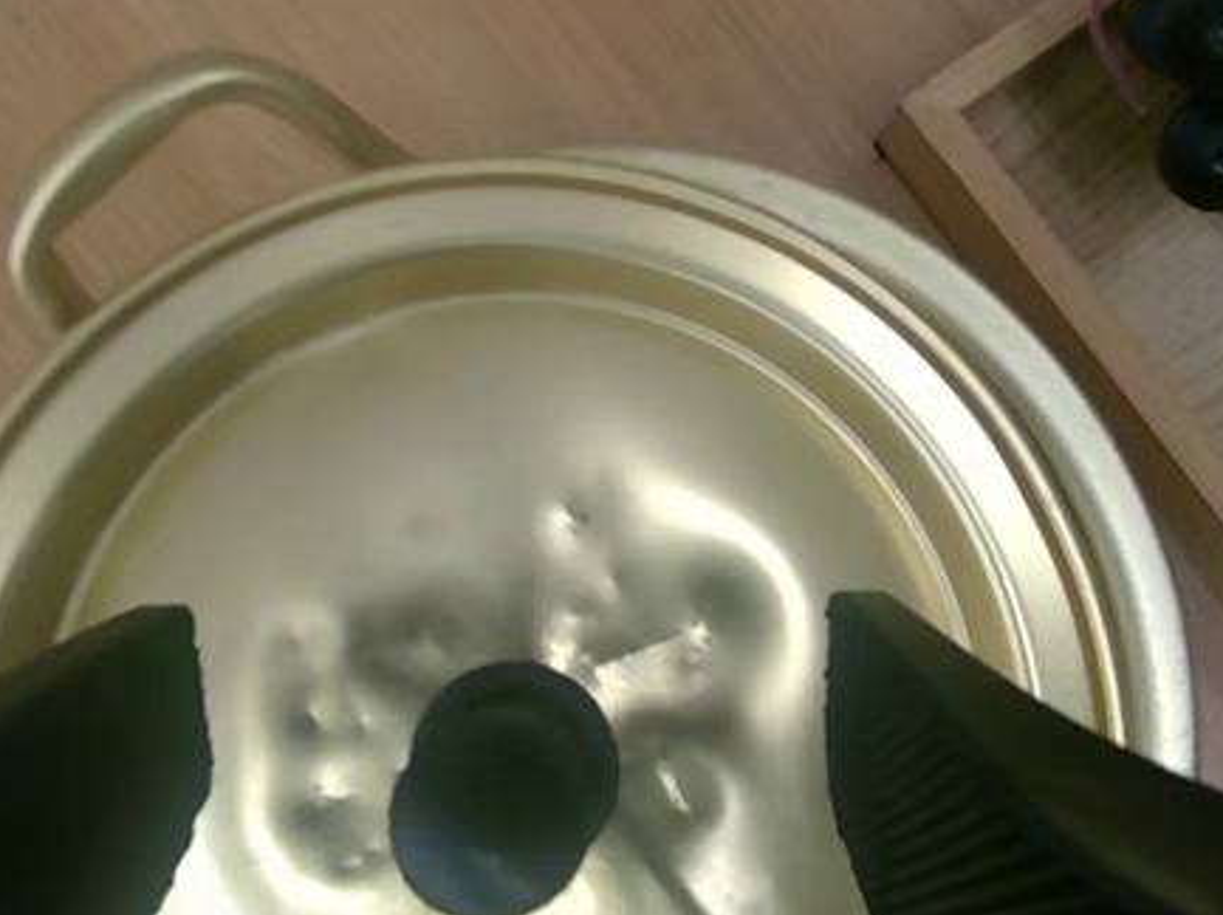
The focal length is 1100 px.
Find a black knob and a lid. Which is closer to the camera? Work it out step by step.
Black knob: pixel (504, 783), depth: about 12.5 cm
Lid: pixel (651, 481), depth: about 15.8 cm
Comparison: 12.5 < 15.8
Closer: black knob
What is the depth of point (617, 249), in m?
0.160
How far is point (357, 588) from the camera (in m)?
0.157
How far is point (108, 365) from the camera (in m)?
0.153
